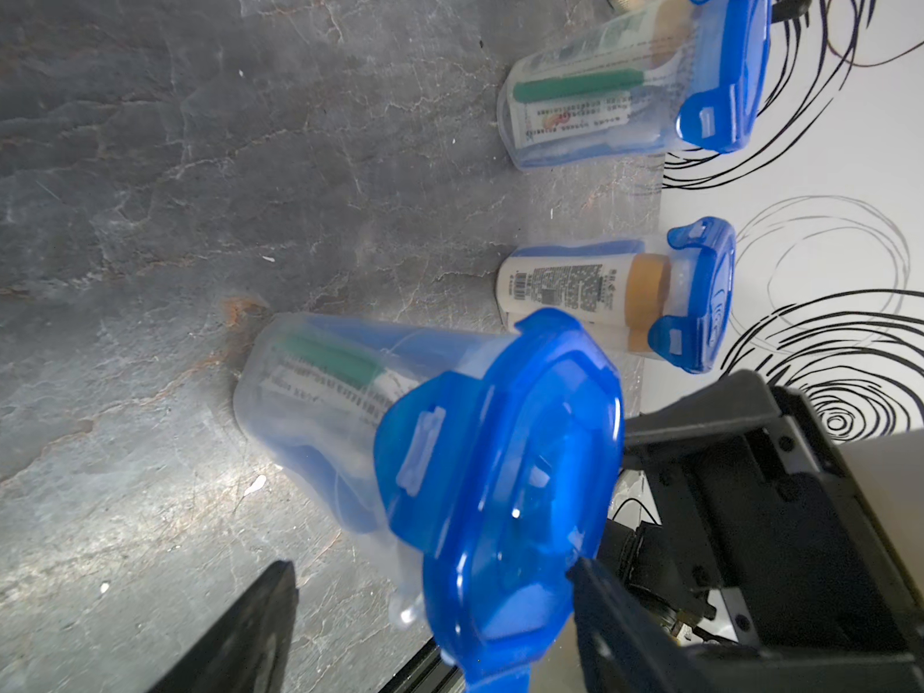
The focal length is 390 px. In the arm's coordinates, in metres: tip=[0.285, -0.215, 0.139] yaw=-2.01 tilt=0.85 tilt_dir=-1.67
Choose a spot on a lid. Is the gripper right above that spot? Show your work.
Lid: at (499, 482)
Spot straight below the gripper: (431, 573)
Error right in the image ≈ 0.007 m
Error up in the image ≈ 0.025 m
Image right, in the arm's axes = (cos(yaw), sin(yaw)) = (cos(-2.01), sin(-2.01)) = (-0.425, -0.905)
Image up, in the arm's axes = (-sin(yaw), cos(yaw)) = (0.905, -0.425)
Move = error right × image right + error up × image up = 0.007 × (-0.425, -0.905) + 0.025 × (0.905, -0.425) = (0.020, -0.017) m
New position = tip + move = (0.285, -0.215) + (0.020, -0.017) = (0.305, -0.232) m
Length of the move = √(0.020² + (-0.017)²) = 0.026 m
Lined up (within 0.02 m)? 0.026 ≥ 0.02, so no
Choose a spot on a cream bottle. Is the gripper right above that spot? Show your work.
Cream bottle: at (572, 289)
Spot straight below the gripper: (431, 573)
Error right in the image ≈ 0.207 m
Error up in the image ≈ 0.052 m
Image right, in the arm's axes = (cos(yaw), sin(yaw)) = (cos(-2.01), sin(-2.01)) = (-0.425, -0.905)
Image up, in the arm's axes = (-sin(yaw), cos(yaw)) = (0.905, -0.425)
Move = error right × image right + error up × image up = 0.207 × (-0.425, -0.905) + 0.052 × (0.905, -0.425) = (-0.041, -0.209) m
New position = tip + move = (0.285, -0.215) + (-0.041, -0.209) = (0.244, -0.424) m
Length of the move = √((-0.041)² + (-0.209)²) = 0.213 m
Lined up (within 0.02 m)? 0.213 ≥ 0.02, so no
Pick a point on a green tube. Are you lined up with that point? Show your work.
Green tube: at (577, 88)
Spot straight below the gripper: (431, 573)
Error right in the image ≈ 0.202 m
Error up in the image ≈ 0.170 m
Image right, in the arm's axes = (cos(yaw), sin(yaw)) = (cos(-2.01), sin(-2.01)) = (-0.425, -0.905)
Image up, in the arm's axes = (-sin(yaw), cos(yaw)) = (0.905, -0.425)
Move = error right × image right + error up × image up = 0.202 × (-0.425, -0.905) + 0.170 × (0.905, -0.425) = (0.068, -0.255) m
New position = tip + move = (0.285, -0.215) + (0.068, -0.255) = (0.353, -0.470) m
Length of the move = √(0.068² + (-0.255)²) = 0.264 m
Lined up (within 0.02 m)? 0.264 ≥ 0.02, so no
